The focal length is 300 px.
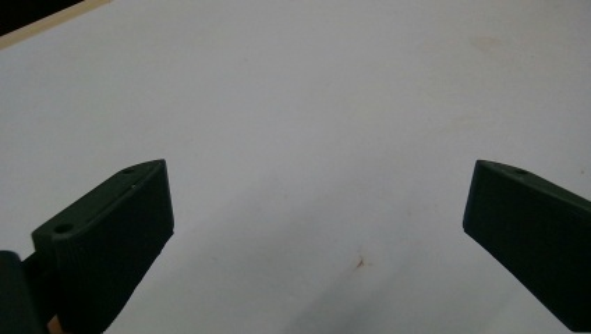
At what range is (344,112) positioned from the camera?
0.210 m

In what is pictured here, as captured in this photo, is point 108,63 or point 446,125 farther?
point 108,63

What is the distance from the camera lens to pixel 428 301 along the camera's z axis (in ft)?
0.455

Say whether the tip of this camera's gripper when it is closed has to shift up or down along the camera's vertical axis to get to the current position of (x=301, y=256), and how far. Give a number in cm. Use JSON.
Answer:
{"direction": "down", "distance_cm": 4.5}

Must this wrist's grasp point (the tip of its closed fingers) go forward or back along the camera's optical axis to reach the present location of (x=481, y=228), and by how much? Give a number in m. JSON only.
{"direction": "back", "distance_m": 0.023}

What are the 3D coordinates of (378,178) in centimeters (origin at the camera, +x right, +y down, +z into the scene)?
(4.9, 0.7, 17.8)

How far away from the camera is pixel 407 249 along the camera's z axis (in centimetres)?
15.3

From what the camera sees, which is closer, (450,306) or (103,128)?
(450,306)

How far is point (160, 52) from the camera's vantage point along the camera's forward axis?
0.280 meters

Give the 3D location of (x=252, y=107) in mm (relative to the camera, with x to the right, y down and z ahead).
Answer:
(-32, -44, 224)

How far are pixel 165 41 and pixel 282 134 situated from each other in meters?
0.174

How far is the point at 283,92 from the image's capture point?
228 millimetres

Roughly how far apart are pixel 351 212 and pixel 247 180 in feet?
0.218

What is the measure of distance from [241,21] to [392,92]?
0.553 ft

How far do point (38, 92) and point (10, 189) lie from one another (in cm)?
10.8

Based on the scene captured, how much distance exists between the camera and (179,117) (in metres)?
0.228

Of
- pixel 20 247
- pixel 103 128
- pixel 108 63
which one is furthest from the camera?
pixel 108 63

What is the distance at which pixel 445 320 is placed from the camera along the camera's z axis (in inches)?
5.26

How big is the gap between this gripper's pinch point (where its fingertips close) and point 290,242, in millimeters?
65

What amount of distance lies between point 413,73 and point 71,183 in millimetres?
254

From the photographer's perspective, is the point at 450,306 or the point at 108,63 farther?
the point at 108,63

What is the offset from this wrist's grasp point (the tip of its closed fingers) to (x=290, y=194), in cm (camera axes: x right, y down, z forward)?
(-1.3, 1.4, 6.7)

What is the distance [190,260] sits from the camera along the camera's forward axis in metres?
0.164

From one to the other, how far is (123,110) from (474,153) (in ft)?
0.834

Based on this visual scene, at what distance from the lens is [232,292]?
5.96 inches

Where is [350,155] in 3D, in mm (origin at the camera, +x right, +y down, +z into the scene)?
(34, -8, 189)

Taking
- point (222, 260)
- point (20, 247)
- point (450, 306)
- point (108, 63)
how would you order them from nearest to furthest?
point (450, 306), point (222, 260), point (20, 247), point (108, 63)
